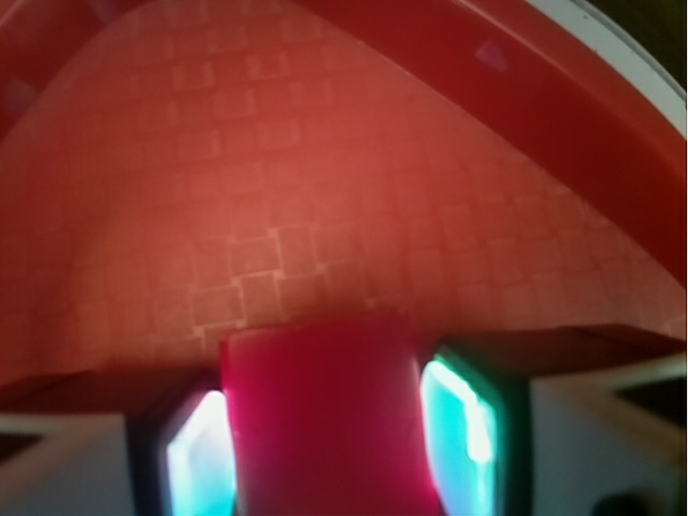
Give the depth of the block @ x=324, y=419 relative to the camera. Report lengths in millimetres. 52
I need the actual distance from the block @ x=324, y=419 to the spot at pixel x=102, y=227, not the on-screen one. Report lengths in millimetres. 56
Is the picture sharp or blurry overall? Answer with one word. Blurry
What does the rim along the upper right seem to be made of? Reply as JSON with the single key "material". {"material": "plastic"}
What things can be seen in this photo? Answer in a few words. Red block, gripper fingers, red tray with woven pattern
